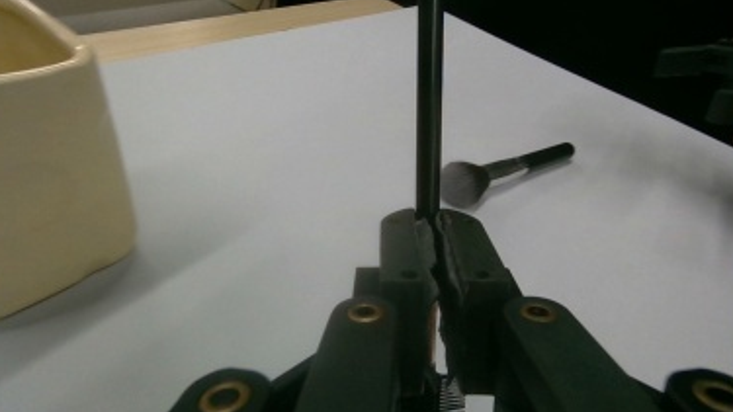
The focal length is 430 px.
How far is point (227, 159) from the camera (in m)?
0.298
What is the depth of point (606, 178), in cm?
39.2
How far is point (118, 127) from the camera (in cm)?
29.6
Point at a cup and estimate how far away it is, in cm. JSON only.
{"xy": [34, 161], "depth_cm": 15.5}
